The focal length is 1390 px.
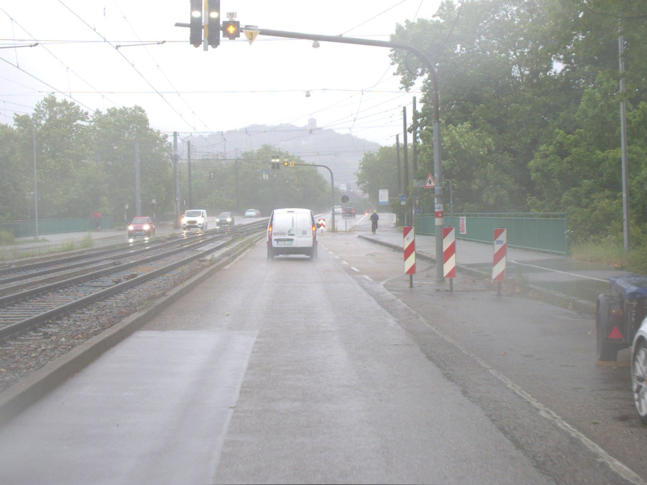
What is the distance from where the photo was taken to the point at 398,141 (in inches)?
1072

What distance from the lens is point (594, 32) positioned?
3063 cm

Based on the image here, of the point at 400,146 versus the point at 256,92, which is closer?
the point at 400,146

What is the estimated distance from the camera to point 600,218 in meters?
44.0

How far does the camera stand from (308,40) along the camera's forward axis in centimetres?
3117

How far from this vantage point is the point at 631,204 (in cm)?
4281

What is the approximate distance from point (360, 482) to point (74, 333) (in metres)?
9.96

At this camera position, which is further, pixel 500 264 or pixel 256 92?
pixel 256 92

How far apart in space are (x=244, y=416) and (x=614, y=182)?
37024 millimetres

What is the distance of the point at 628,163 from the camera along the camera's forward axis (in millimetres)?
45151

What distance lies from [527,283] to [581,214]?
57.6 feet

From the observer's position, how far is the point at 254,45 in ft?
102

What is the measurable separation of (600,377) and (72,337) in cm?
645

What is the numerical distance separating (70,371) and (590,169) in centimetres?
3785

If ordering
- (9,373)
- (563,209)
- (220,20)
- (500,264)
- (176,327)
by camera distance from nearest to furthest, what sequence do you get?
(9,373) → (176,327) → (500,264) → (220,20) → (563,209)

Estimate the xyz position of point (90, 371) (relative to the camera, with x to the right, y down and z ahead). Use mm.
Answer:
(-2213, 1220, 13153)

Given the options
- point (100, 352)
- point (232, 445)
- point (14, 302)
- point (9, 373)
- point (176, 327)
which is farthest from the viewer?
point (14, 302)

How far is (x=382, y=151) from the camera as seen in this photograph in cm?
2782

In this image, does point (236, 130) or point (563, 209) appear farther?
point (563, 209)

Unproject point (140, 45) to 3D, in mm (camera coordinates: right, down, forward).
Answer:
(-4097, -4372, 30917)

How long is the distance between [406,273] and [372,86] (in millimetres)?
4187

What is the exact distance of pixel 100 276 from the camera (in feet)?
110

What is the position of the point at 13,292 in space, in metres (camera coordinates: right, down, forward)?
(-6.07, 0.97, 27.07)
